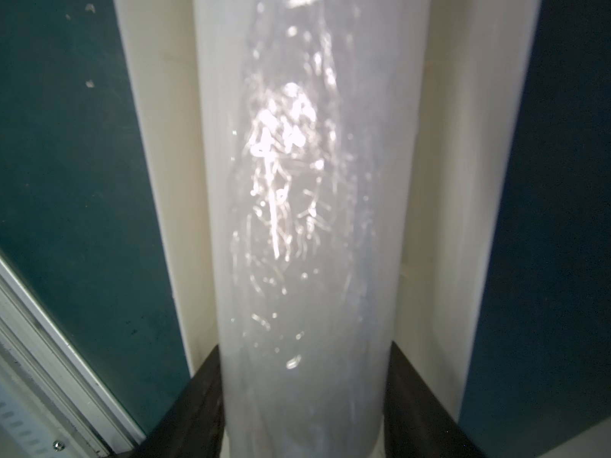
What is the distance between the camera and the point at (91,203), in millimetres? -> 146 millimetres.
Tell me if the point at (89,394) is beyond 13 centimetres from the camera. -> Yes.
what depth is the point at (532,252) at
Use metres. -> 0.130 metres.
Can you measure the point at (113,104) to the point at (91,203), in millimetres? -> 57 millimetres.
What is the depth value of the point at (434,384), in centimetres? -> 16.2 centimetres.
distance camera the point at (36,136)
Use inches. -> 5.4 inches.
